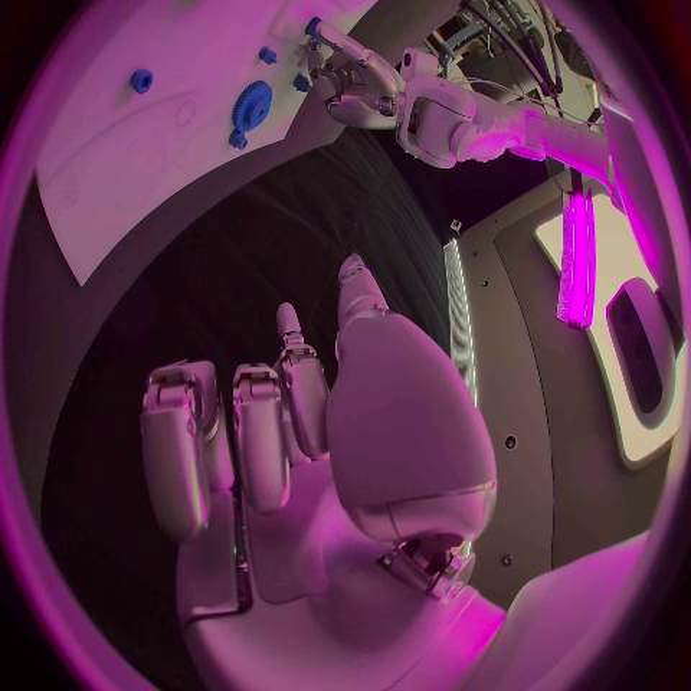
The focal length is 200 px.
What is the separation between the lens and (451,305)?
1.95 meters

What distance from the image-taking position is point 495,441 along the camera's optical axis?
1.00 metres

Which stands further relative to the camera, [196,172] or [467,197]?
[467,197]

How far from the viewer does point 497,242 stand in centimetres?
170.7

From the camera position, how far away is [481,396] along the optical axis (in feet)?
4.05

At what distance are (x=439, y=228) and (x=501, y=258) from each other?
3.843 feet

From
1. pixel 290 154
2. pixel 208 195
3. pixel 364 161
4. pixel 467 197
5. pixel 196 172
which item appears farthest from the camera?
pixel 467 197

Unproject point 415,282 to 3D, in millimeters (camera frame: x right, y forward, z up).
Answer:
(608, 1457, 397)

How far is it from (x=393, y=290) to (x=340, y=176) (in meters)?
0.71

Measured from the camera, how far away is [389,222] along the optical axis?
1.42 meters

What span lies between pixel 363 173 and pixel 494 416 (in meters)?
1.81

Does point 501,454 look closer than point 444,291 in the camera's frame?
Yes

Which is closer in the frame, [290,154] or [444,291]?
[290,154]

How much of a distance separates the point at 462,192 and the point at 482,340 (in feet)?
5.86

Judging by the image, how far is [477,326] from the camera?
154.6 cm

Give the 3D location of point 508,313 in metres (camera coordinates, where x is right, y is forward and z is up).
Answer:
(1.473, 1.302, 0.221)

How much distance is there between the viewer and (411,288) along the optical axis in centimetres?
136.3

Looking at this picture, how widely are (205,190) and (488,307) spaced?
2073 millimetres

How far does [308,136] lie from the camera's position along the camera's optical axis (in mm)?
407

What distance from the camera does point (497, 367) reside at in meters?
1.22

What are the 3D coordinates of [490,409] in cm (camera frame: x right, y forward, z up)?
(109.4, 113.1, -37.6)

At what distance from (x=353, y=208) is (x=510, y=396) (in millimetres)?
1495

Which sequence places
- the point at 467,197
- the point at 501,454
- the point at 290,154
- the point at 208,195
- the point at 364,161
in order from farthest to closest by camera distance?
the point at 467,197 → the point at 364,161 → the point at 501,454 → the point at 290,154 → the point at 208,195
